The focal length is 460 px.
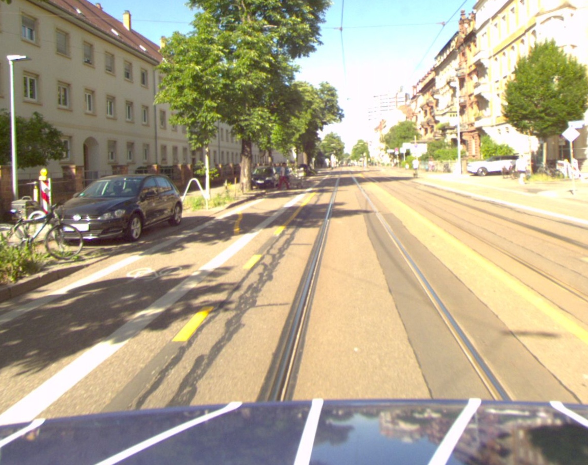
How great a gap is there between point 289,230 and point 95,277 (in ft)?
16.1

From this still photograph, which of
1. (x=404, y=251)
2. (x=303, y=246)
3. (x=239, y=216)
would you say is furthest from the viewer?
(x=239, y=216)

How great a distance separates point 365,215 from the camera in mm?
14315

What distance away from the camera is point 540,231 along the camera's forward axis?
10.2m

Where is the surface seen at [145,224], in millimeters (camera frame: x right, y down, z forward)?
(-3396, -241, 10996)

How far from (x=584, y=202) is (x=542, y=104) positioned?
1599 centimetres

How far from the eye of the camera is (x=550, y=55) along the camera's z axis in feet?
93.2

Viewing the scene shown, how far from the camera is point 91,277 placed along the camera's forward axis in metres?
7.95

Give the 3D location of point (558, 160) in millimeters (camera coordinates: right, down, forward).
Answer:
(19298, -5234, 32342)

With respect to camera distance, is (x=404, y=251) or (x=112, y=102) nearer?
(x=404, y=251)

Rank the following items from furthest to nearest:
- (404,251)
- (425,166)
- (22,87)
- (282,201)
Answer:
1. (425,166)
2. (22,87)
3. (282,201)
4. (404,251)

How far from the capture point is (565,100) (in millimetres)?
27790

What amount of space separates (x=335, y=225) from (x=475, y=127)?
4605 centimetres

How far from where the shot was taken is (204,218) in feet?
49.9

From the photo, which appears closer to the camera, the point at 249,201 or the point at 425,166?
the point at 249,201

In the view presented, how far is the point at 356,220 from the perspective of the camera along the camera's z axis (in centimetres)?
1334

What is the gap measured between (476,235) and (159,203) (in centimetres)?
752

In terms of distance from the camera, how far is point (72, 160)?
88.3 feet

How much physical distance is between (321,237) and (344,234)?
66 centimetres

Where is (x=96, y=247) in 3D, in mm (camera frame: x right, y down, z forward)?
(-4348, 264, 10704)

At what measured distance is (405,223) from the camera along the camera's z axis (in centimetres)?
1232

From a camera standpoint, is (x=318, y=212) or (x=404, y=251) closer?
(x=404, y=251)

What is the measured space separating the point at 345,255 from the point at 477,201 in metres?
11.2
